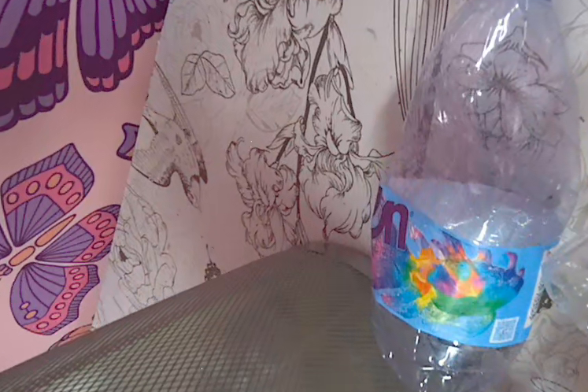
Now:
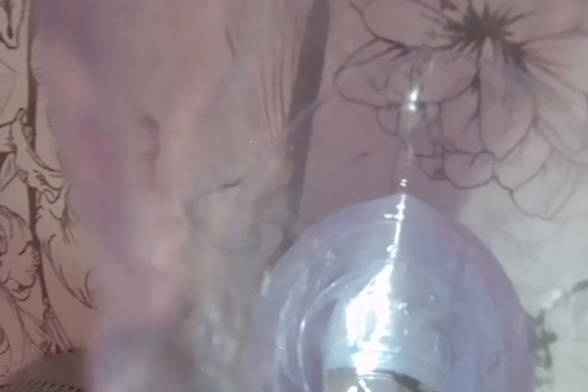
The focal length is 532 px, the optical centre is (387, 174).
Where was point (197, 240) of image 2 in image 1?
[376, 179]
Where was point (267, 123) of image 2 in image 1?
[412, 123]
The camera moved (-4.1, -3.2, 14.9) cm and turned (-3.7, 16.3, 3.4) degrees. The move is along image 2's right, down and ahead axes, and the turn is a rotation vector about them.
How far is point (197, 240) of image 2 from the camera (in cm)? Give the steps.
Match in image 1: (376, 179)
Lens distortion: small
Without the rotation = (376, 179) rotated by (3.7, -16.3, -3.4) degrees = (219, 149)
Shift in y = 149 - 240 = -91 px
Pixels from centre = 149 - 174 = -25 px
Depth = (focal length * move down - pixels from centre * move ahead) / shift = (532 * (-3.2) - (-25) * 14.9) / (-91) = (-1702.4 - (-372.5)) / (-91) = -1329.9 / (-91) = 14.6 cm
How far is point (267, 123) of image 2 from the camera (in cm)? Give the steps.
Match in image 1: (412, 123)
Lens distortion: small
Without the rotation = (412, 123) rotated by (3.7, -16.3, -3.4) degrees = (253, 89)
Shift in y = 89 - 123 = -34 px
Pixels from centre = 89 - 174 = -85 px
Depth = (focal length * move down - pixels from centre * move ahead) / shift = (532 * (-3.2) - (-85) * 14.9) / (-34) = (-1702.4 - (-1266.5)) / (-34) = -435.9 / (-34) = 12.8 cm
